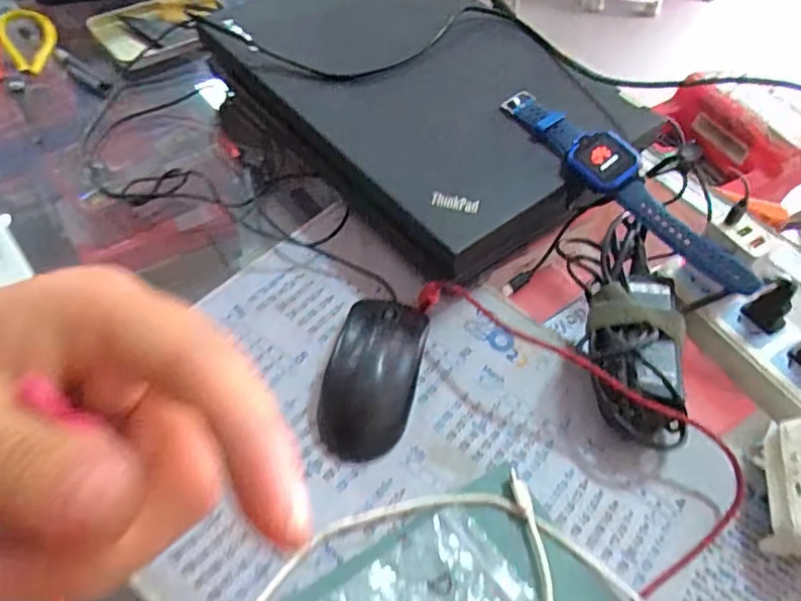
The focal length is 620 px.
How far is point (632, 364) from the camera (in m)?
0.379
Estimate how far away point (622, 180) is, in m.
0.416
